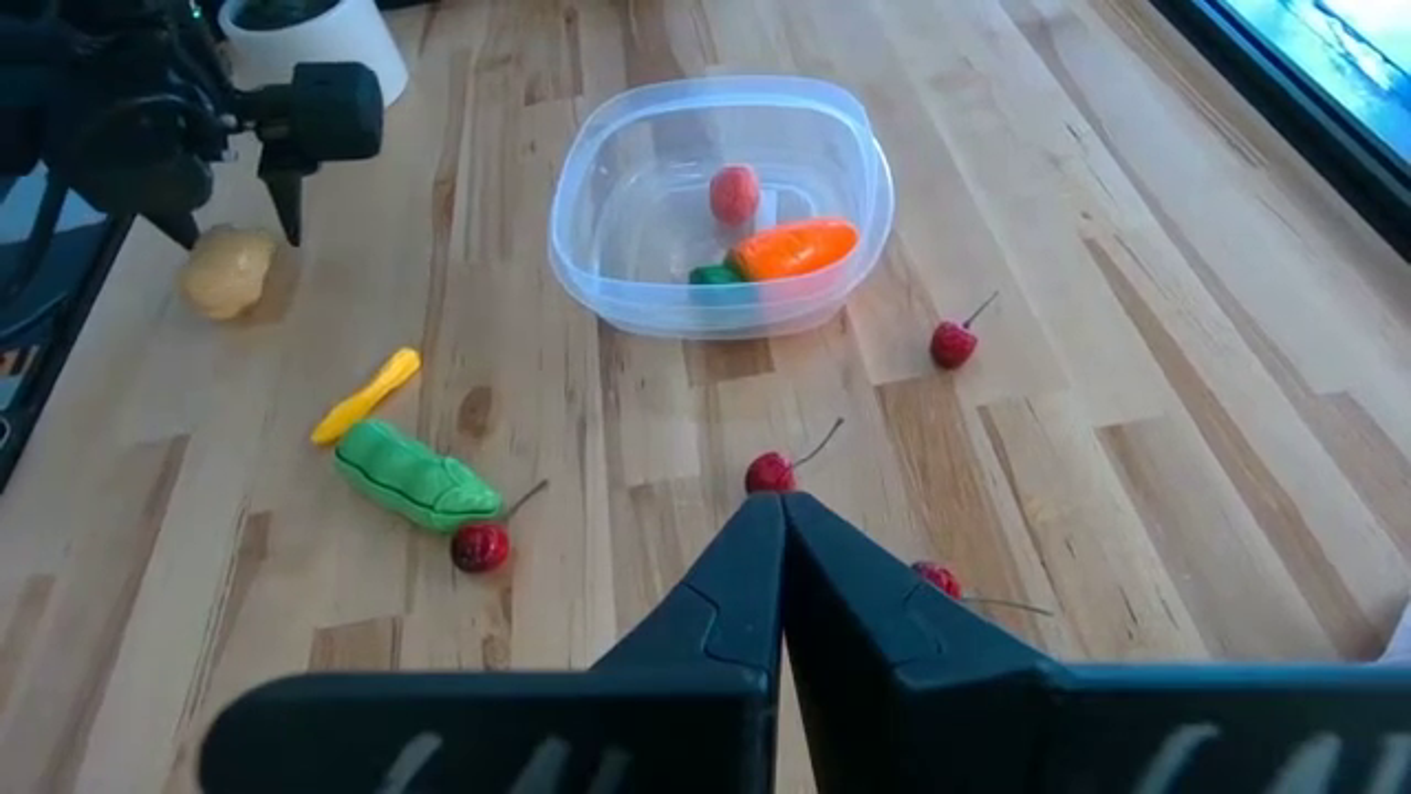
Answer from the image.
How long is the orange toy carrot at pixel [801, 245] in actual size?
Answer: 2.7 inches
Estimate depth: the green pepper at pixel [408, 477].
Answer: 12.5 inches
Looking at the picture, what's the actual width of the green pepper at pixel [408, 477]?
Answer: 1.2 inches
Give me the depth of the red cherry at pixel [481, 539].
Answer: 12.3 inches
